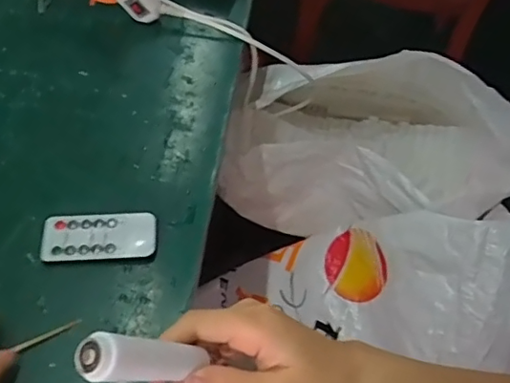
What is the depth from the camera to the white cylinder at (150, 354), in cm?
26.3
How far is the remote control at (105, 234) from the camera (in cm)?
42.7
